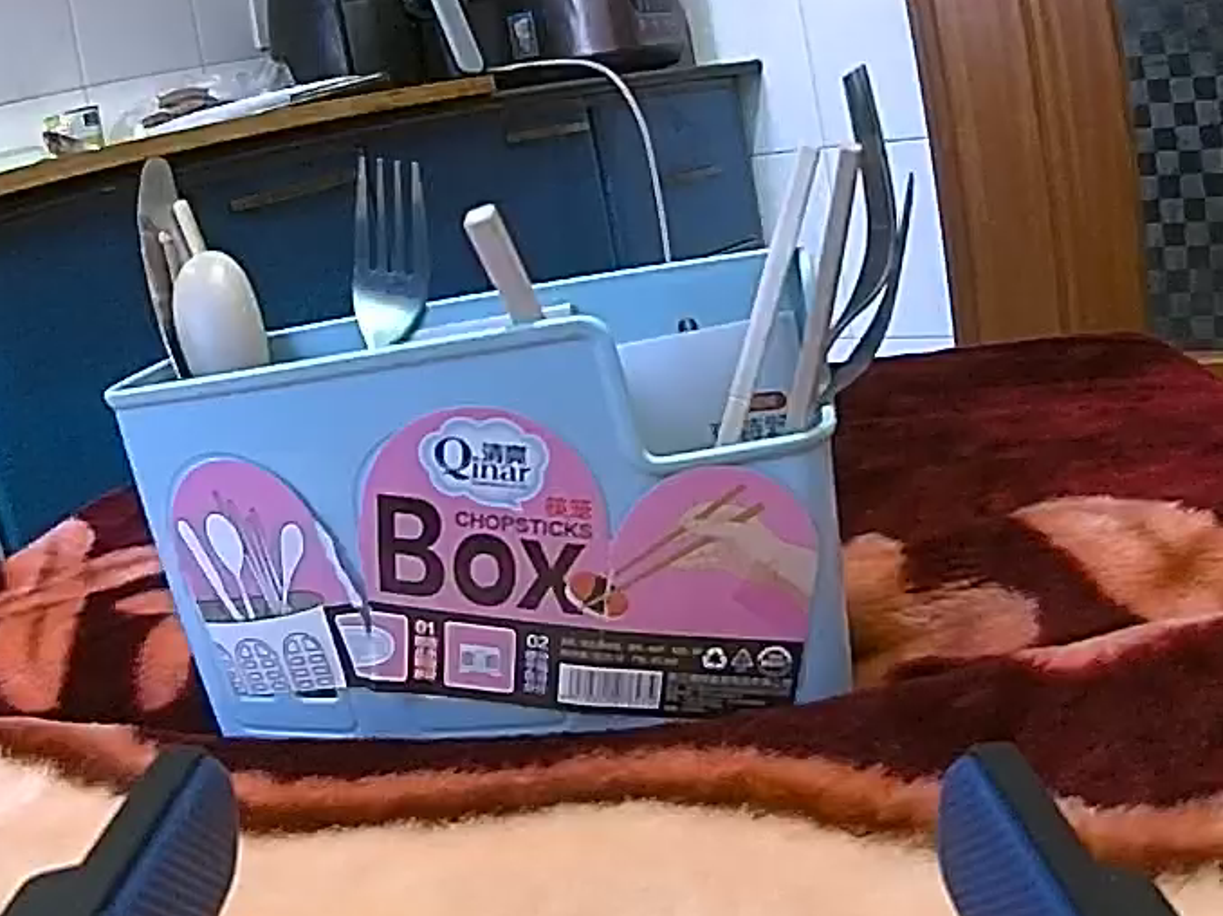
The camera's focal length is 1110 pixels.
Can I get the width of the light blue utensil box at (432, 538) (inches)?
4.9 in.
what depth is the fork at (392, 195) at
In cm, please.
30.6 cm.
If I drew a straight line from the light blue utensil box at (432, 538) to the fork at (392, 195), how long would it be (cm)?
10.2 cm.
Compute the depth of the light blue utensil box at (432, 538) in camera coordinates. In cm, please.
27.2 cm.
